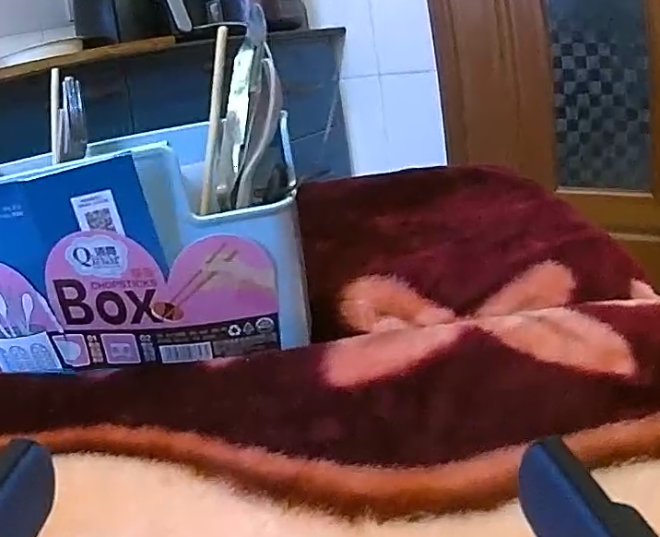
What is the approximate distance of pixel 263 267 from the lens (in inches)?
10.32

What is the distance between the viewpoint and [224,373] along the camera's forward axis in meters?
0.257

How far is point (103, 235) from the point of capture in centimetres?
24.0

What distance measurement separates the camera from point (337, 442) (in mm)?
202

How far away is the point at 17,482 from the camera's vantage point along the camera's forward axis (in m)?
0.085

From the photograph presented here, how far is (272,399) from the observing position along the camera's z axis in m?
0.233

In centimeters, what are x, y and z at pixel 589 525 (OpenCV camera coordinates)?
(4.3, 4.1, 7.8)

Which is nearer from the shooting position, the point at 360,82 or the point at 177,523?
the point at 177,523

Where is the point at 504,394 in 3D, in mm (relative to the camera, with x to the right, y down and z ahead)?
(69, 49, 212)

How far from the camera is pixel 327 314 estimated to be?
327 millimetres

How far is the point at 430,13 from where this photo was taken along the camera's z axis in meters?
1.324

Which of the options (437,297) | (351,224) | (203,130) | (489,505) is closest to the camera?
(489,505)

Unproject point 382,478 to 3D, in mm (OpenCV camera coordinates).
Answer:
(18, 70, 180)

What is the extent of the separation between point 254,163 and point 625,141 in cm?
125.1

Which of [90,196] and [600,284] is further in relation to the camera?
[600,284]

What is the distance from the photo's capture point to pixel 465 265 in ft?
1.111

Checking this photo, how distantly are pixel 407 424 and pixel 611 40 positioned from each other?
129.5 centimetres

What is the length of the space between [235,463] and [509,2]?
133.8 centimetres

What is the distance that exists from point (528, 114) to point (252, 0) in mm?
748

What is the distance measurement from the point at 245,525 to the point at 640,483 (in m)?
0.129

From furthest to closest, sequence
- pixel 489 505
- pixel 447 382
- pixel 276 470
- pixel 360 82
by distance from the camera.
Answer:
pixel 360 82
pixel 447 382
pixel 276 470
pixel 489 505

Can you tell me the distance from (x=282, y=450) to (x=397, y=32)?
4.630 ft

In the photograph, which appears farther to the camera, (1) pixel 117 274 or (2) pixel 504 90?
(2) pixel 504 90
